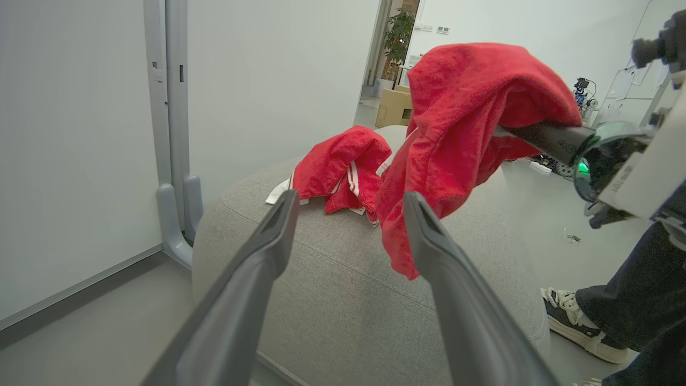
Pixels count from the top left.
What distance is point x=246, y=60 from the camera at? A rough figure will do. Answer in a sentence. Point x=246, y=60 appears at a camera distance of 69 centimetres.
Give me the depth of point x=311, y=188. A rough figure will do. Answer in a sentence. Along the camera's viewing axis, point x=311, y=188 is 38 centimetres out.
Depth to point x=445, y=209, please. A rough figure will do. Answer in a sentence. The distance between the lens and point x=445, y=209 is 18 centimetres.
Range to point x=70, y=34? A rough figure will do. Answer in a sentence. Seen from the camera, point x=70, y=34 lies at a depth of 37 centimetres.
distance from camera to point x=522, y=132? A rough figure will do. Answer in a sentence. The z-distance from the camera to point x=522, y=132 is 20 centimetres.
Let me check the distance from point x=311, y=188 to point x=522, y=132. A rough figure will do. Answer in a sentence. As the crow flies, point x=311, y=188 to point x=522, y=132 is 26 centimetres.
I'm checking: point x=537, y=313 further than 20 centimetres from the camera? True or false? true
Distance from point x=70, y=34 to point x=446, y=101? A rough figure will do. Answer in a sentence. distance from point x=446, y=101 to point x=70, y=34 is roughly 55 centimetres
